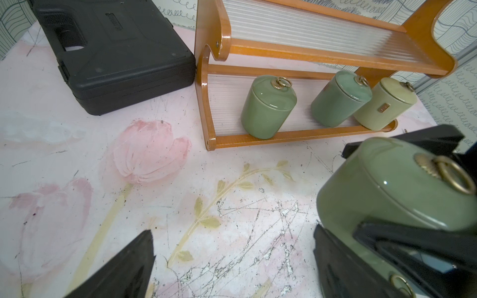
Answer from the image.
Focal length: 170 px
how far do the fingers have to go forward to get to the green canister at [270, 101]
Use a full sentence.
The along-axis distance from the fingertips to the green canister at [270, 101] works out to 18.0 cm.

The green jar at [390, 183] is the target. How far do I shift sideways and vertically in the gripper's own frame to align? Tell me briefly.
Go 9.7 cm right and 2.0 cm up.

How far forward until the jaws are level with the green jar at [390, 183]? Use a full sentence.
Counting only the direction the gripper points, the green jar at [390, 183] is ahead of the jaw tips by 2.1 cm.

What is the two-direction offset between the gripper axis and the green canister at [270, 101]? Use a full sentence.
The alignment correction needed for the green canister at [270, 101] in the gripper's own frame is 5.2 cm right and 3.1 cm up.

